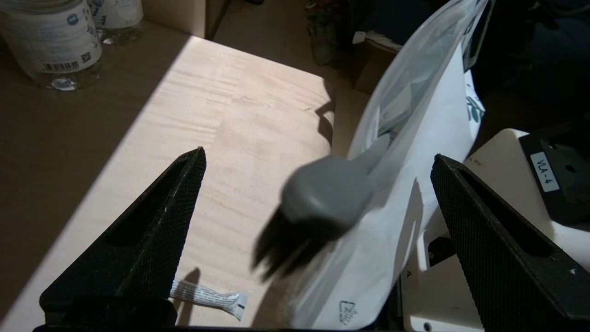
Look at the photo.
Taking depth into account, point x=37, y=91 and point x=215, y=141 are 7 in apart.
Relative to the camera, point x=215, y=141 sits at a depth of 12 in.
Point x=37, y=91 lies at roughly 11 in from the camera.
